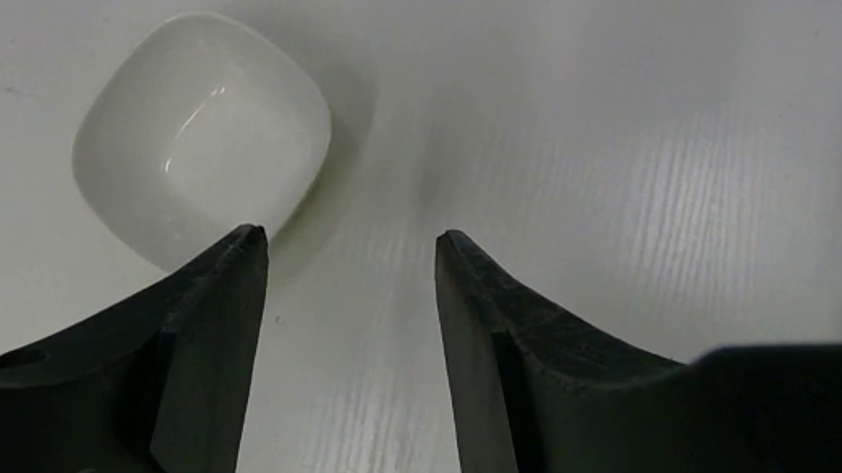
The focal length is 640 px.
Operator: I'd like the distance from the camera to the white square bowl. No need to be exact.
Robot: 31 centimetres
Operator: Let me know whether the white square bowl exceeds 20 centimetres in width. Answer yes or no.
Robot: no
